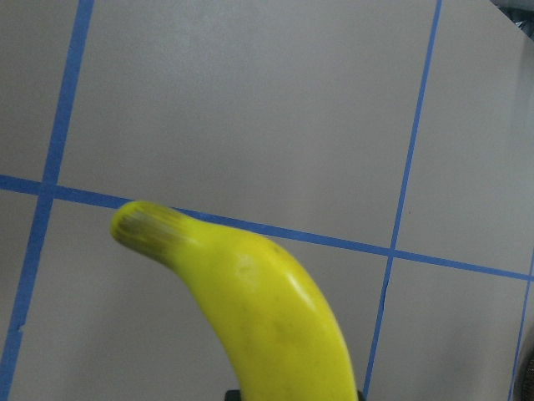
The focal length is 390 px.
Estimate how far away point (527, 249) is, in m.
0.702
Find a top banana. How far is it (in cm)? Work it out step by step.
Location: (269, 315)
Edges: (212, 324), (294, 259)
Size in the image = √((294 − 212)² + (324 − 259)²) = 105 px
Physical size ≈ 3.8 cm
Depth = focal length × physical size ÷ size in the image = 390 × 3.8 ÷ 105 = 14.1 cm
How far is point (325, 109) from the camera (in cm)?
42.3
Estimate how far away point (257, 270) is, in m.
0.137
